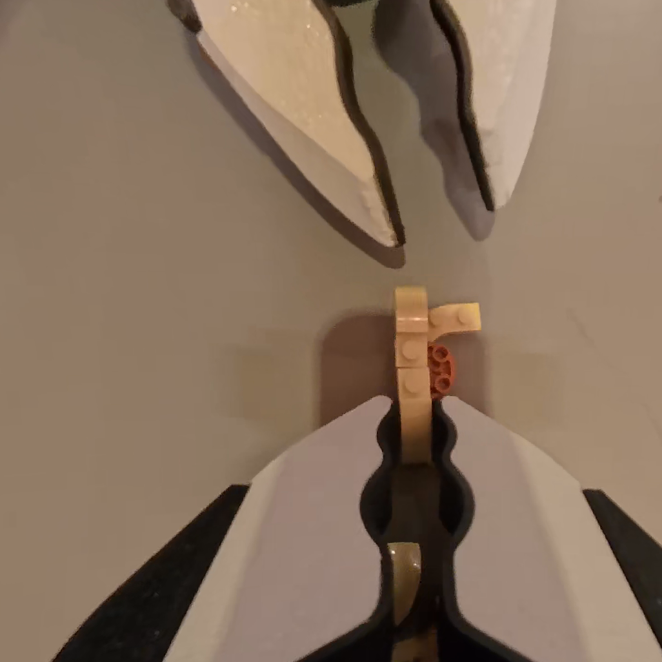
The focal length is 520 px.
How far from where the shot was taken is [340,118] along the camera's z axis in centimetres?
12.1

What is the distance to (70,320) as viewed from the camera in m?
0.175

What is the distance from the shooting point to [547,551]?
7.2 cm

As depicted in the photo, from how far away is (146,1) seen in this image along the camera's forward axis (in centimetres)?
20.3

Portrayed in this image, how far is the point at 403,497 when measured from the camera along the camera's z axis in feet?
0.452

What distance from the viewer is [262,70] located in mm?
121

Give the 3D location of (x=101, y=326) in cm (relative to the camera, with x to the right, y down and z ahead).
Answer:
(-6.6, 0.3, 17.3)

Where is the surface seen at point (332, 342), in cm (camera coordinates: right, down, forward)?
(0.2, 0.6, 15.6)

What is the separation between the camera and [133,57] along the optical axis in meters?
0.198

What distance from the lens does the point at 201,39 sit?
0.122 meters

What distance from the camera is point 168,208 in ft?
0.591

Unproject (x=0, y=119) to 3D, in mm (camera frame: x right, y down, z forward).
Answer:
(-99, -60, 201)
